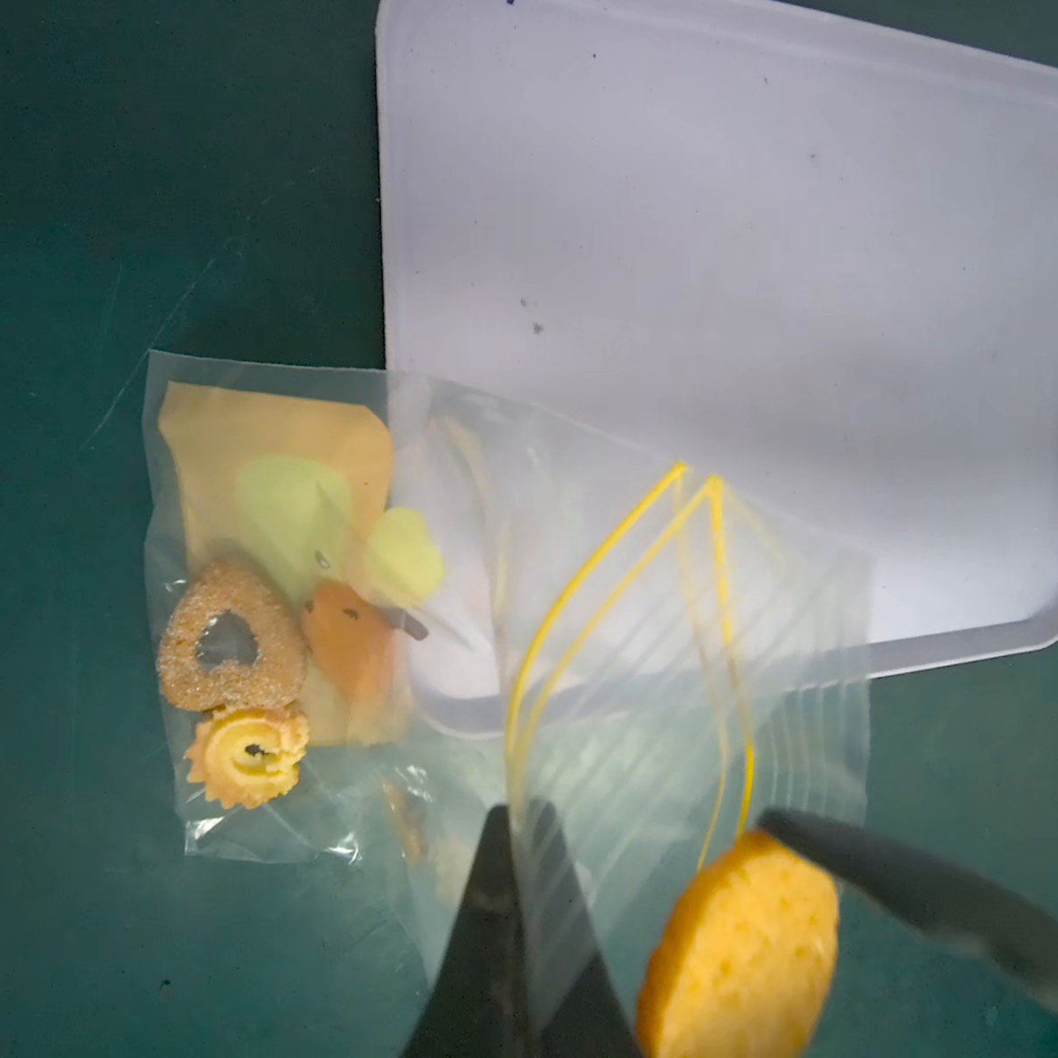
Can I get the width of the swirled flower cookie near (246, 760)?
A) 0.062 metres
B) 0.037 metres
B
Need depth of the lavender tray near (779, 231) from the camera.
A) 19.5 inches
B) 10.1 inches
B
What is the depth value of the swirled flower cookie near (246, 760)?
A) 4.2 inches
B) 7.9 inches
B
